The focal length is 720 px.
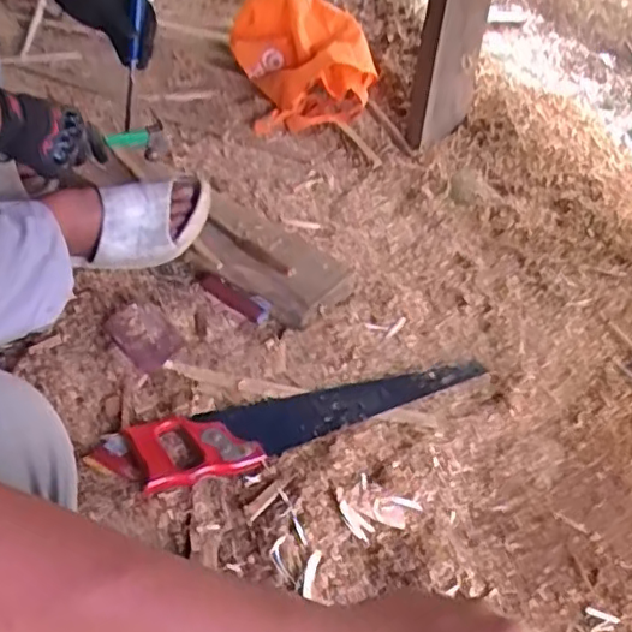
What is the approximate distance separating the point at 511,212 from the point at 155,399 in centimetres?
66.5

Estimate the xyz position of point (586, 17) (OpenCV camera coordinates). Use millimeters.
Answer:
(976, -1076, 2583)

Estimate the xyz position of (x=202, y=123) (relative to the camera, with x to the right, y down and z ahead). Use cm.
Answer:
(-20.9, -35.5, 131.7)

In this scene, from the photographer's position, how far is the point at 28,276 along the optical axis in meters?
0.839

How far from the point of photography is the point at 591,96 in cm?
244.9

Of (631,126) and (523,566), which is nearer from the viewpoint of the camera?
(523,566)

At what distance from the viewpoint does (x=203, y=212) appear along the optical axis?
0.988 meters

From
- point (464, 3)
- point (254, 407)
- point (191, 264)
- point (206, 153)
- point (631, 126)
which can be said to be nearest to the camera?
point (254, 407)

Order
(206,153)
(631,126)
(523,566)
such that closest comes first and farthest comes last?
1. (523,566)
2. (206,153)
3. (631,126)

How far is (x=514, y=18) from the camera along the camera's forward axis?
100.75 inches

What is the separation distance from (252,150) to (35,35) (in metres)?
0.529

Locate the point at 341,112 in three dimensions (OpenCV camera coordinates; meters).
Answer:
(0.048, -0.383, 1.347)

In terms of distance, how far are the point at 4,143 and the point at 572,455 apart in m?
0.810

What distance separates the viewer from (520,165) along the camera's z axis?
1.233 m

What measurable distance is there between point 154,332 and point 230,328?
0.099m

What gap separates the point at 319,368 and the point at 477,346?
228 mm

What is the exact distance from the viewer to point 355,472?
2.642 feet

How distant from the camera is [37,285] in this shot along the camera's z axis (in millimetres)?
846

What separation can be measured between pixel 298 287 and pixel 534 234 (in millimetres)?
427

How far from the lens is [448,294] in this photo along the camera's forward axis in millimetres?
1072

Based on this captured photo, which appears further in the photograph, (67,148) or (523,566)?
(67,148)

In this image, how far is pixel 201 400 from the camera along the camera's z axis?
2.833 ft

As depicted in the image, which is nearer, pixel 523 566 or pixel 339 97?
pixel 523 566
